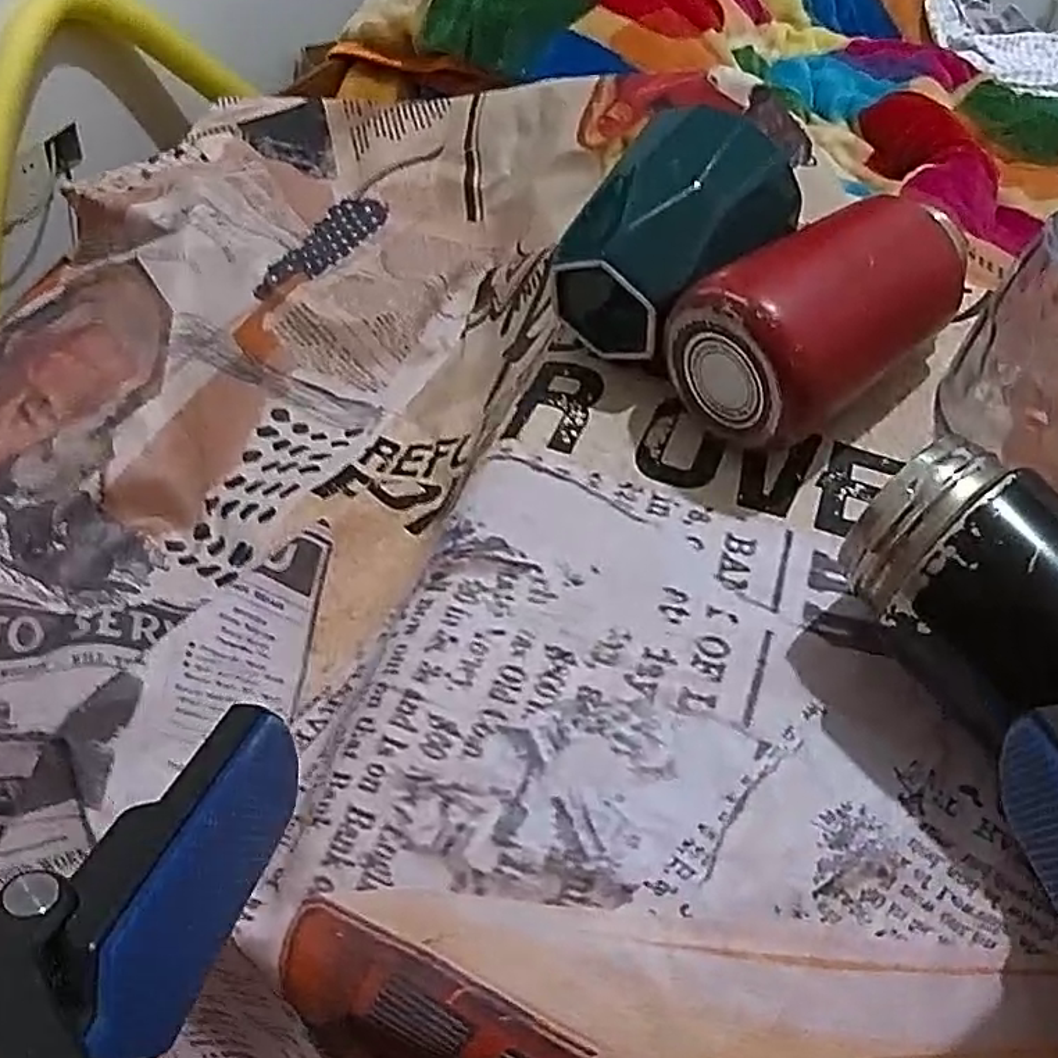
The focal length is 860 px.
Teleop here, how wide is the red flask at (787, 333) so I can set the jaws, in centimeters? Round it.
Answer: Roughly 6 cm.
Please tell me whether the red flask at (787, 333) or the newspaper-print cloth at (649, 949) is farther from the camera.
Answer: The red flask, I'd say.
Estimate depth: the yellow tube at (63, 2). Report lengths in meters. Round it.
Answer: Close to 0.82 m.
